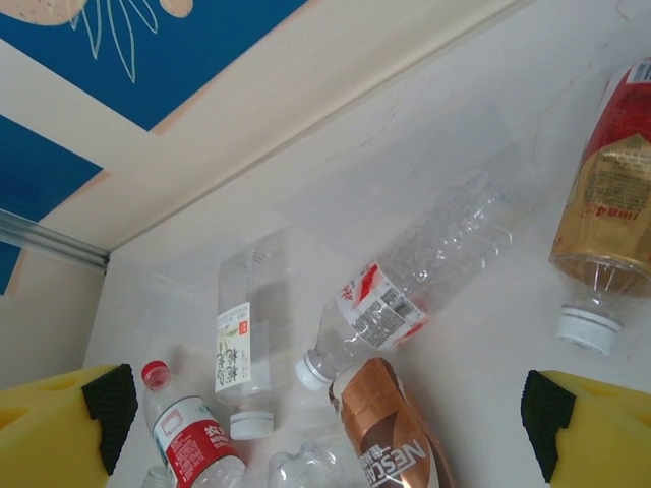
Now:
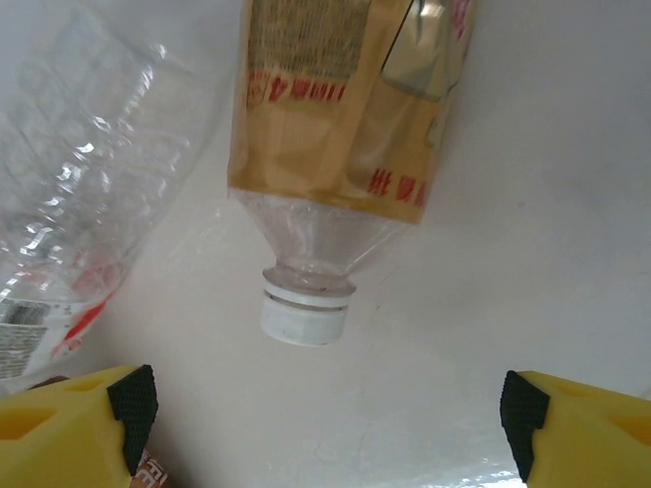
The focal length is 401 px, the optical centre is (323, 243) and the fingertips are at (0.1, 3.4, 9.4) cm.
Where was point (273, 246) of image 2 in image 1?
[571, 291]
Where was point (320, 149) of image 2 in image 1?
[622, 238]
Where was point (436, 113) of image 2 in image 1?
out of view
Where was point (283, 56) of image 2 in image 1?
[605, 198]
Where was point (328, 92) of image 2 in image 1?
[628, 215]
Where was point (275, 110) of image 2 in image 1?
[599, 219]
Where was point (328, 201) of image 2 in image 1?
[624, 262]
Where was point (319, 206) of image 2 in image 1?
[619, 264]
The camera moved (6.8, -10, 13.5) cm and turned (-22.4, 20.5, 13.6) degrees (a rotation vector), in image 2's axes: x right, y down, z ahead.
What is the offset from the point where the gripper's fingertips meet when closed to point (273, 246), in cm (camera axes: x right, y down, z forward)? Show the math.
Same point in image 1: (571, 291)
Lens distortion: small
Corrected for the turn = (571, 291) rotated by (22.4, -20.5, -13.6) degrees = (396, 96)
Parallax in y = 96 - 246 = -150 px
Pixels from centre = 96 - 243 = -147 px
Depth = (focal length * move down - pixels from centre * move ahead) / parallax = (401 * (-10) - (-147) * 13.5) / (-150) = (-4010 - (-1984.5)) / (-150) = -2025.5 / (-150) = 13.5 cm
Right of the camera = (x - centre x) * depth / focal length = (273 - 323) * 13.5 / 401 = -1.7 cm
Down from the camera = (y - centre y) * depth / focal length = (246 - 243) * 13.5 / 401 = 0.1 cm
Offset = (right, down, depth) - fingertips = (-1.7, 0.1, 13.5) - (0.1, 3.4, 9.4) = (-1.8, -3.3, 4.1) cm
Between the fingers? no
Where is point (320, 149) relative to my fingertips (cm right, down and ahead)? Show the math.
Same point in image 1: (622, 238)
Lens distortion: small
Corrected for the turn = (622, 238) rotated by (22.4, -20.5, -13.6) degrees = (432, 35)
Parallax in y = 35 - 149 = -114 px
Pixels from centre = 35 - 243 = -208 px
Depth = (focal length * move down - pixels from centre * move ahead) / parallax = (401 * (-10) - (-208) * 13.5) / (-114) = (-4010 - (-2808)) / (-114) = -1202 / (-114) = 10.5 cm
Right of the camera = (x - centre x) * depth / focal length = (320 - 323) * 10.5 / 401 = -0.1 cm
Down from the camera = (y - centre y) * depth / focal length = (149 - 243) * 10.5 / 401 = -2.5 cm
Offset = (right, down, depth) - fingertips = (-0.1, -2.5, 10.5) - (0.1, 3.4, 9.4) = (-0.2, -5.9, 1.1) cm
Between the fingers? no
